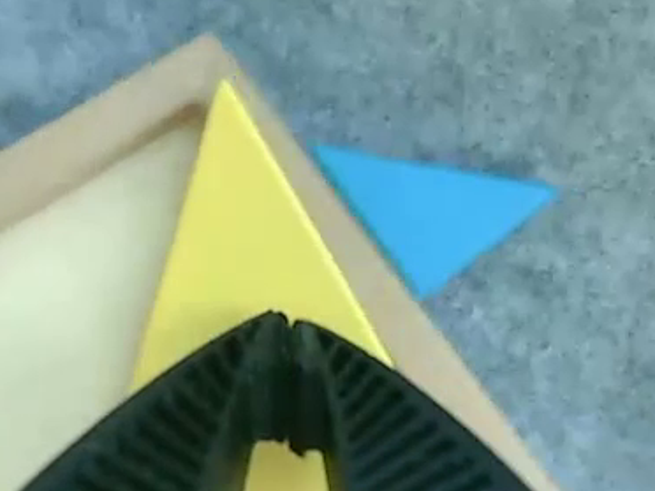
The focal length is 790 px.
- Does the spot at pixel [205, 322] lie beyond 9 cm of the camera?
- yes
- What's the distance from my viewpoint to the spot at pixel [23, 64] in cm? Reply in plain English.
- The depth is 13.5 cm.
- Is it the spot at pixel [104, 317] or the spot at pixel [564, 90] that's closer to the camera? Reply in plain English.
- It looks like the spot at pixel [104, 317] is nearer.
